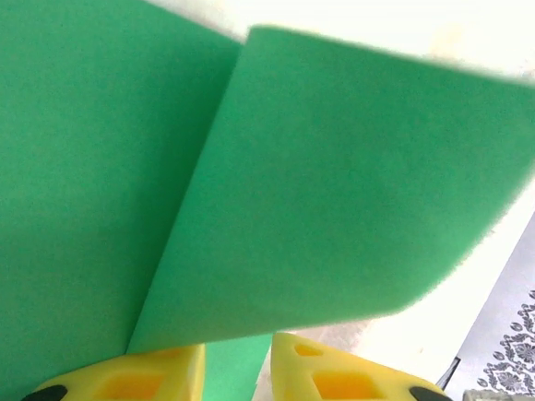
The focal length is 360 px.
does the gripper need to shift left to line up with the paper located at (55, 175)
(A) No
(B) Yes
B
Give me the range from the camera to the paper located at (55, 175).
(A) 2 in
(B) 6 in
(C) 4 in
A
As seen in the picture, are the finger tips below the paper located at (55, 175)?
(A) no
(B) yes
B
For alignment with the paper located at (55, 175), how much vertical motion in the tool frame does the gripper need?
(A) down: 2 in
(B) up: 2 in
B
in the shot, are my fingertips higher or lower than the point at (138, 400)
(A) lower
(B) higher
B
